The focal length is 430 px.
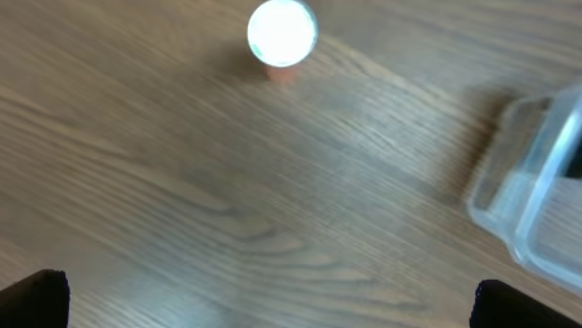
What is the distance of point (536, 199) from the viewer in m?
0.257

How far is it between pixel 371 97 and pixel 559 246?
0.643ft

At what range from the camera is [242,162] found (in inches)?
13.64

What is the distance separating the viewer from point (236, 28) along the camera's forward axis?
337 mm

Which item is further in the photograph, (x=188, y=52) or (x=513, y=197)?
(x=188, y=52)

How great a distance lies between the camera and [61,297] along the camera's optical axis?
9.3 cm

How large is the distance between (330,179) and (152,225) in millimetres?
153

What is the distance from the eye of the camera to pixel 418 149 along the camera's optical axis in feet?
1.142

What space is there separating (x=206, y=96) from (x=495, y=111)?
0.233 m

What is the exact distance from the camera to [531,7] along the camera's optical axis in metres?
0.340

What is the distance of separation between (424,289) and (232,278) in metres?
0.159

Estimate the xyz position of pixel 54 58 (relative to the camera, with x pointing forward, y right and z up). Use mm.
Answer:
(336, -196, 87)

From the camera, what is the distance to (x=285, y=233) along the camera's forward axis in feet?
1.156

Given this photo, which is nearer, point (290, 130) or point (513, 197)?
point (513, 197)

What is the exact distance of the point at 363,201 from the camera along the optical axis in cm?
35.1

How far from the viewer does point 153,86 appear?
1.114 feet

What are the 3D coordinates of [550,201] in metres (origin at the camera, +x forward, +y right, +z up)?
(0.354, 0.209, -0.030)

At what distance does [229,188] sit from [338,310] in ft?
0.445

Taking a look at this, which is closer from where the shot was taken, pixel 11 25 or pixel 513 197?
pixel 513 197

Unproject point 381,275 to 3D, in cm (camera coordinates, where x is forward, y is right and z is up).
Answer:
(35.7, 7.4, -9.1)

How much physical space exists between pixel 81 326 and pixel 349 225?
24.3cm
